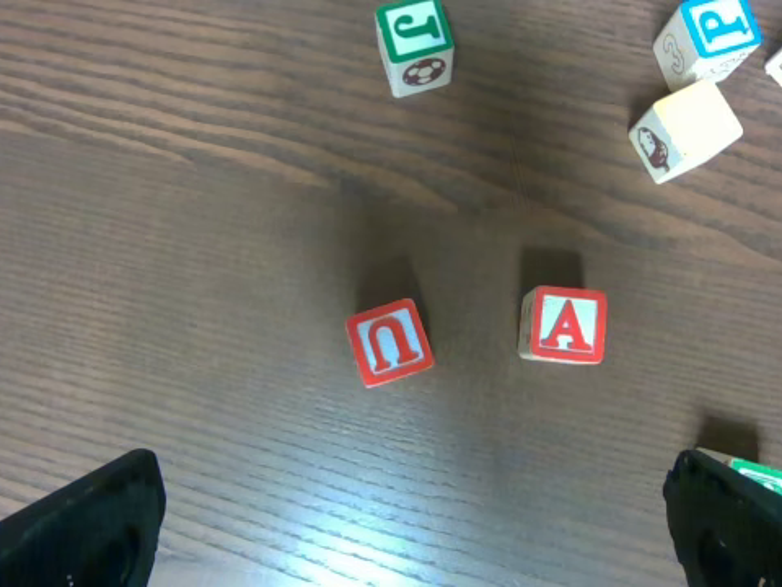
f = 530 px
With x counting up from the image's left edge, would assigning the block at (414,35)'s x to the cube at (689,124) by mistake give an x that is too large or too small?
too small
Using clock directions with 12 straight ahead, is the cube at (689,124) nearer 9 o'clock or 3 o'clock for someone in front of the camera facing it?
9 o'clock
